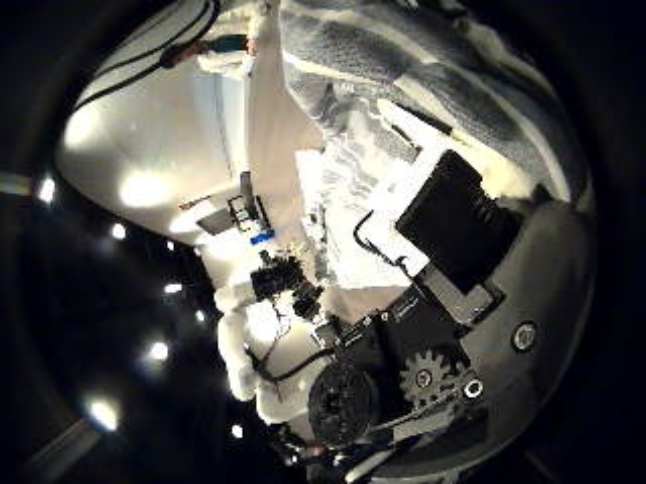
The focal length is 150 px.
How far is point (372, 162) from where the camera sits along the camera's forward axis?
21.3 cm

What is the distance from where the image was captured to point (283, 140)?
0.46 meters

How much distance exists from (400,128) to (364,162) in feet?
0.27

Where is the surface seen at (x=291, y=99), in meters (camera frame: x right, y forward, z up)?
(-0.071, 0.317, 0.376)

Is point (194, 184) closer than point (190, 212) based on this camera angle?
Yes

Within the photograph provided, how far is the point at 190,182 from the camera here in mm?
1968

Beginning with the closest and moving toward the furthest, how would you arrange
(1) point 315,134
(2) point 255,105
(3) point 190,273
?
(1) point 315,134
(2) point 255,105
(3) point 190,273

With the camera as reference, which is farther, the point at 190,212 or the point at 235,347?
the point at 190,212

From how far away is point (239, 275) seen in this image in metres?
4.54

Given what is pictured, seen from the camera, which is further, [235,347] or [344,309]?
[344,309]

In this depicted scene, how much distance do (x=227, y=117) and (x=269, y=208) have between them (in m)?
1.43

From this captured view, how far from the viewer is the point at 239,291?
0.39 metres

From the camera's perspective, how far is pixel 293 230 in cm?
78.3

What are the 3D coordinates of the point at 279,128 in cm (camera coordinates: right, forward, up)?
(-13.2, 44.4, 38.0)

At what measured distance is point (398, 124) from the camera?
14.4 cm

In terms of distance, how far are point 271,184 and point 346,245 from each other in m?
0.63

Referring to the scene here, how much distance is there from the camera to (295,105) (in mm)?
318

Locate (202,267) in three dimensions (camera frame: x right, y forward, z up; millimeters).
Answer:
(-3749, 4176, -943)

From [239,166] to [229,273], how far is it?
3.55 m

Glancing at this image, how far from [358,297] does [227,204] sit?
370.5 cm

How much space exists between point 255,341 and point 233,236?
11.217 ft

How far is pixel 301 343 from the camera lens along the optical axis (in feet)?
14.07

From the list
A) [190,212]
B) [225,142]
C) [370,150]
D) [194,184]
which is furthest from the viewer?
[190,212]
